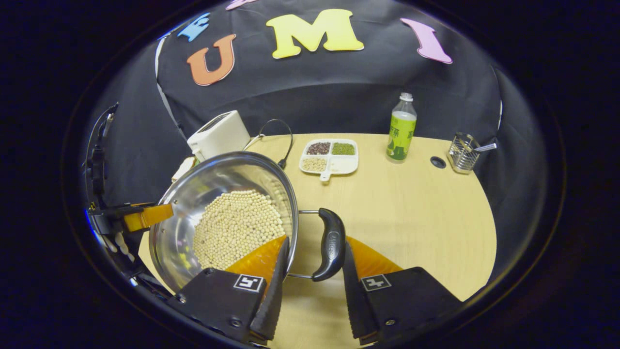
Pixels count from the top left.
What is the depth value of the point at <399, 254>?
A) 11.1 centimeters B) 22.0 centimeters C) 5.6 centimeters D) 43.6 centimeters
B)

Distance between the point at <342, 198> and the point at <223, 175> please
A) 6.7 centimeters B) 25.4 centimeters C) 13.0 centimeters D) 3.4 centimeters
B)

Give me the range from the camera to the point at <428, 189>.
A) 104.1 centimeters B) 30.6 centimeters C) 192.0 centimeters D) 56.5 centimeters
B)

